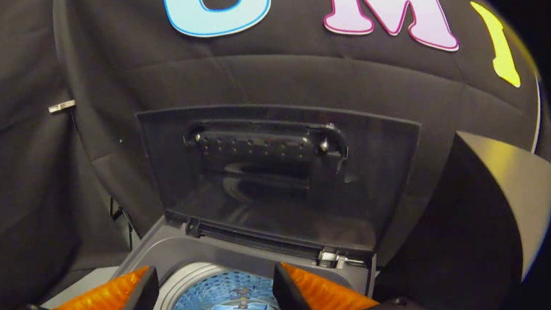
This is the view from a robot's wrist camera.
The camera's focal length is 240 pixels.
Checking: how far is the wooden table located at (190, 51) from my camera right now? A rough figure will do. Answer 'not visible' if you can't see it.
not visible
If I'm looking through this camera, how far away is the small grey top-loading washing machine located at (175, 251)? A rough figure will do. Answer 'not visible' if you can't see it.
13in
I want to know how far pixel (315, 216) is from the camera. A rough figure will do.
12in
